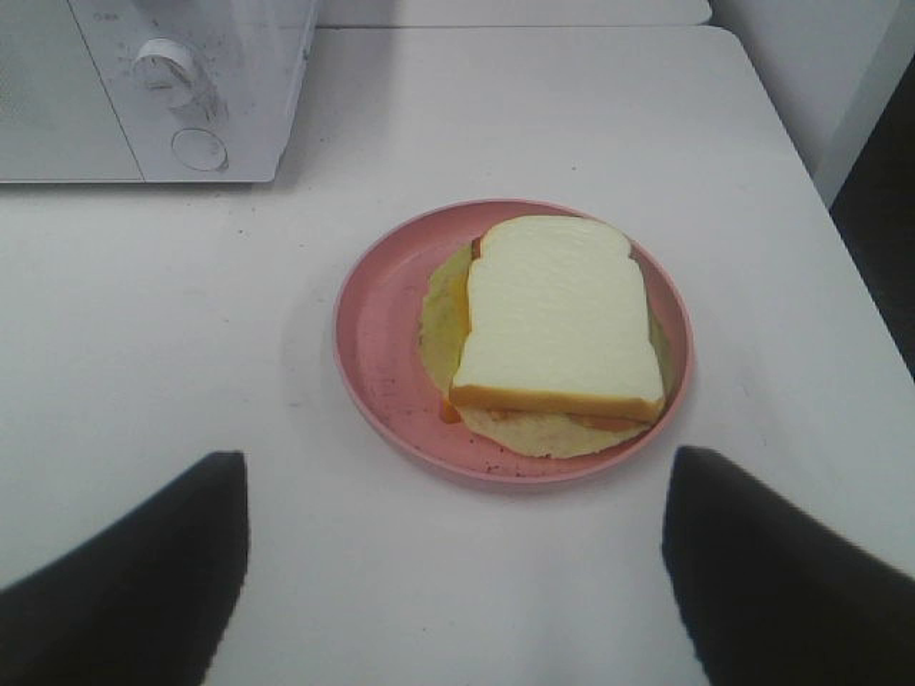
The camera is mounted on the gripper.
How far does the hand have to reach forward to get level with the pink plate seen at 379,345? Report lengths in millimeters. Number only. Answer: 302
How far should the hand move laterally to line up with the sandwich seen at 558,316? Report lengths in millimeters. Number only. Count right as positive. Answer: 62
Would a 100 millimeters advance of the TCP along its approach vector fall short of the sandwich seen at 558,316? (yes/no) Answer: yes
Where does the pink plate seen at 379,345 sit, left or right, with respect to the gripper? Answer: left
